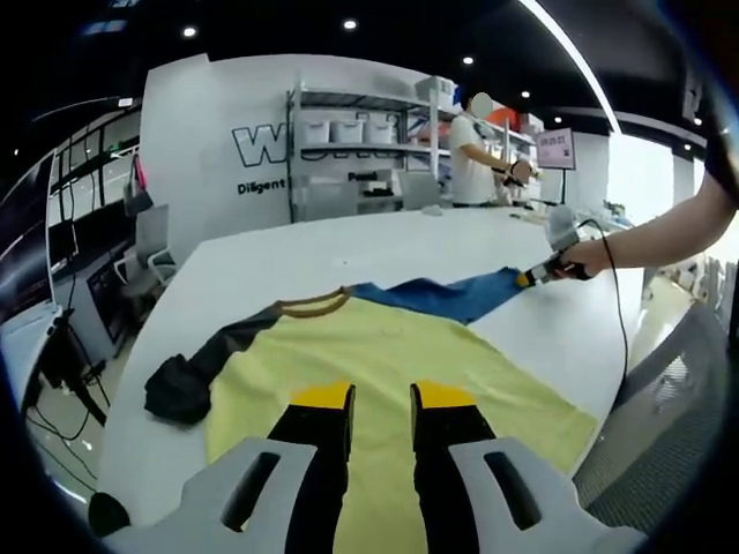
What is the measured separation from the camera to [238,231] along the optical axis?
2.327 meters

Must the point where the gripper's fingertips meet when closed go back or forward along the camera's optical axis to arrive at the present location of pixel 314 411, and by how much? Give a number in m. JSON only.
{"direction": "back", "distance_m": 0.042}

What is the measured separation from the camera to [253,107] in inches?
76.16

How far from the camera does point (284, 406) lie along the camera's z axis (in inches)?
8.29

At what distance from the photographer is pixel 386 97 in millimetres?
2047

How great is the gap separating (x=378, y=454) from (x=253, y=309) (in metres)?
0.323

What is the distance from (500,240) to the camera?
79.0cm

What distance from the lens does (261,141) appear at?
213.5 cm

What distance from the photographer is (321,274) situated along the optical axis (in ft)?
1.744

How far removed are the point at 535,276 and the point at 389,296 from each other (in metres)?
0.289

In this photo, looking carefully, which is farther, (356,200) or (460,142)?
(356,200)

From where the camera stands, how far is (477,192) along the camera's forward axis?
1538 millimetres

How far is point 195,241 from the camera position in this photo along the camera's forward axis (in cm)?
208.8

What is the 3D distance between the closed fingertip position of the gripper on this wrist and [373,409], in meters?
0.124

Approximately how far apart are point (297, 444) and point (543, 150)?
259.9 cm

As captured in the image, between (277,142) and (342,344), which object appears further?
(277,142)

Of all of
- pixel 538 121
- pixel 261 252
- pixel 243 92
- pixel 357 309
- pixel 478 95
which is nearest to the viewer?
pixel 357 309

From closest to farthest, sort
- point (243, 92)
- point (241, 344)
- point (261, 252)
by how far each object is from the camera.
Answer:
point (241, 344) → point (261, 252) → point (243, 92)

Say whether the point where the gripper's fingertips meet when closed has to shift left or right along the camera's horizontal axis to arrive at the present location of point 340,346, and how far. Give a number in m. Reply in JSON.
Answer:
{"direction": "left", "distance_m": 0.043}

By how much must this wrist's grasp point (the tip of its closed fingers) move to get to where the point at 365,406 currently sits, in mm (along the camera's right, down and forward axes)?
(-8, 80, 97)

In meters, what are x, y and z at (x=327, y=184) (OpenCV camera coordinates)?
(-0.420, -0.805, 2.006)

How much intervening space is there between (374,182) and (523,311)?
2.538 m

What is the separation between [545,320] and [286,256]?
626mm

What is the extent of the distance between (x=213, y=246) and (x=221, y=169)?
6.084ft

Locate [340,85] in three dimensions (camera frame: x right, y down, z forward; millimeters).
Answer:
(-429, -2303, 2286)

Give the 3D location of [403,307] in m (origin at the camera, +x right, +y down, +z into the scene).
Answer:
(0.045, 0.050, 0.389)

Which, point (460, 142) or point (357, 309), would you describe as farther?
point (460, 142)
